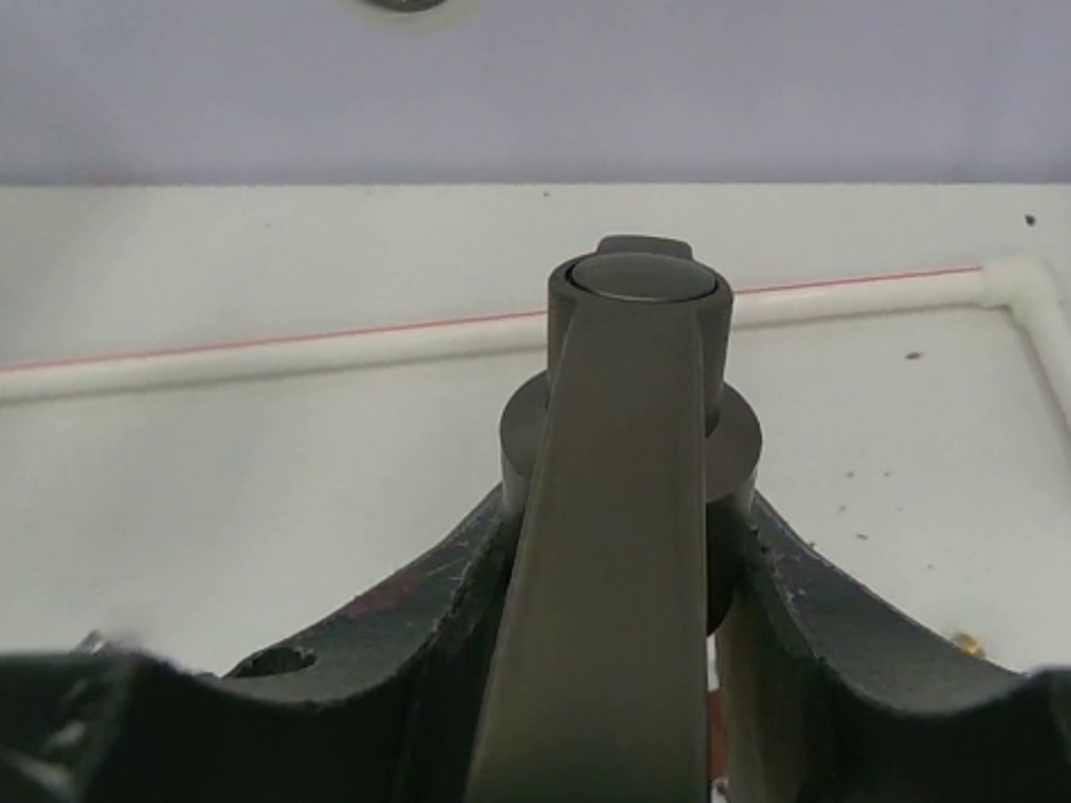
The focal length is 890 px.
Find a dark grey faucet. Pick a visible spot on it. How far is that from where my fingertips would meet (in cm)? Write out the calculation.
Where the fingertips would meet: at (629, 495), depth ≈ 14.9 cm
Dark grey faucet: at (607, 594), depth ≈ 8.7 cm
Ahead = object depth − fingertip depth = 8.7 − 14.9 = -6.2 cm
Right of the fingertips ≈ -0.1 cm
Down from the fingertips ≈ 0.1 cm
Distance = √(ahead² + right² + down²) = √((-6.2)² + (-0.1)² + 0.1²) = 6.2 cm
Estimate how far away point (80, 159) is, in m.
0.733
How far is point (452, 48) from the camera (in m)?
0.633
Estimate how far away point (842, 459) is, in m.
0.532
